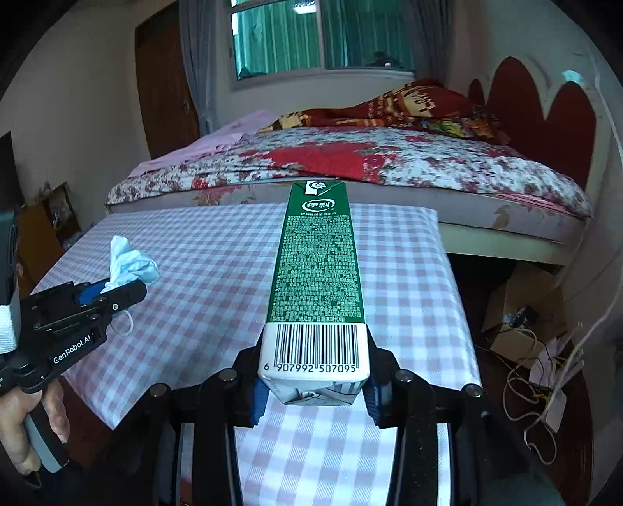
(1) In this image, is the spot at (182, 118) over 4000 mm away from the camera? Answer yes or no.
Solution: no
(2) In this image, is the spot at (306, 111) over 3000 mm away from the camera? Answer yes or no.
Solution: no
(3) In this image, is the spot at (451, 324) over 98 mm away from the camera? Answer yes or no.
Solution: yes
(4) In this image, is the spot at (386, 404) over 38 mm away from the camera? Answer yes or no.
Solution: yes
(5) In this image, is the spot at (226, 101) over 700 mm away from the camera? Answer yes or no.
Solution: yes
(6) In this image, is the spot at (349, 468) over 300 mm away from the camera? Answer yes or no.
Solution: no
